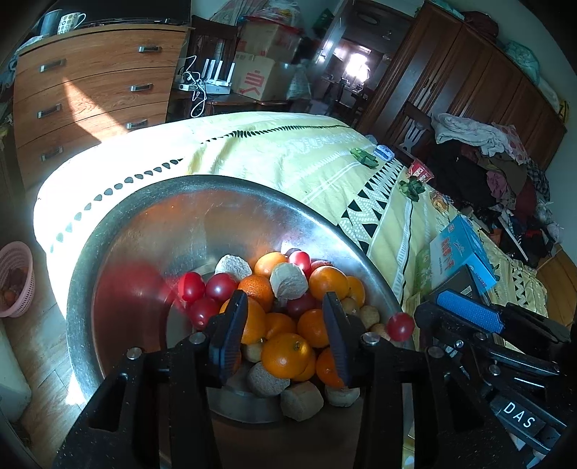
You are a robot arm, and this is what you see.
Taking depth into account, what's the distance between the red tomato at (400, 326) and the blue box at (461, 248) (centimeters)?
25.4 cm
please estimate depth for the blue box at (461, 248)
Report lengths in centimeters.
29.2 cm
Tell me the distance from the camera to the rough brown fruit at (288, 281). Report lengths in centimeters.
18.8 cm
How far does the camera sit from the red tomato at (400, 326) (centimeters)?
15.1 cm
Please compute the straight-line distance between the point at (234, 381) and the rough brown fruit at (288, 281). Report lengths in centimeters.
9.9 cm
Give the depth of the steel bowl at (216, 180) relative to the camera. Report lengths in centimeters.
20.3 cm
